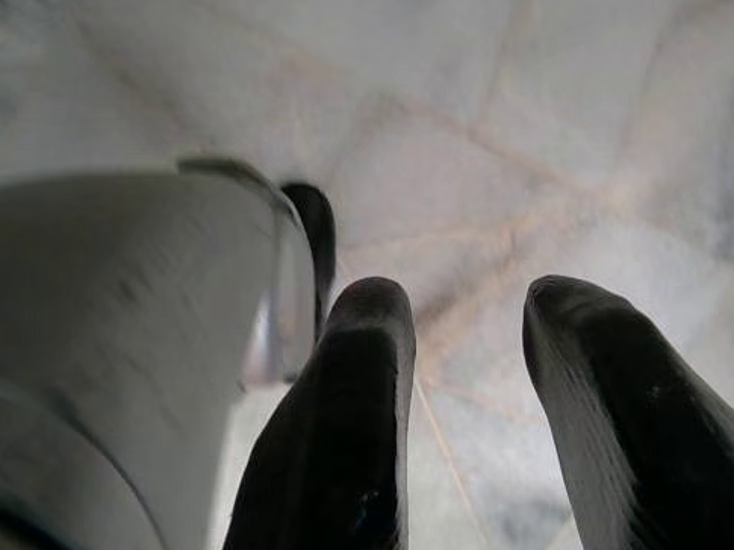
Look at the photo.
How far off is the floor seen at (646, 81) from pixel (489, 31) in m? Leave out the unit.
0.172
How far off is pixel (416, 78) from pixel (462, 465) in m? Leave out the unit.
0.402
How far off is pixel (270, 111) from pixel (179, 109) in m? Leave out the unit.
0.089
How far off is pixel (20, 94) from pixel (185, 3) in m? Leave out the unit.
0.185
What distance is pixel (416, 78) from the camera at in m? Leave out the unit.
0.606
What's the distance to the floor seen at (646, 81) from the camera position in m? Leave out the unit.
0.606
